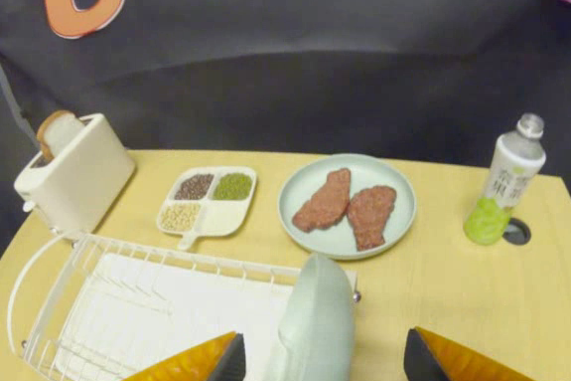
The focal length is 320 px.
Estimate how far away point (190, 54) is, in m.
0.52
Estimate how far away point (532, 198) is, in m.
0.51
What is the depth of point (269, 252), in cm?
45.4
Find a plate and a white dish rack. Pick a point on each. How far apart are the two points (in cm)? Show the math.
Plate: pixel (333, 243), depth ≈ 45.4 cm
White dish rack: pixel (143, 300), depth ≈ 37.7 cm
Gap in the image plane ≈ 28.0 cm
Depth gap = 45.4 - 37.7 = 7.7 cm
Distance = √(gap in the image plane² + depth gap²) = √(28.0² + 7.7²) = 29.0 cm
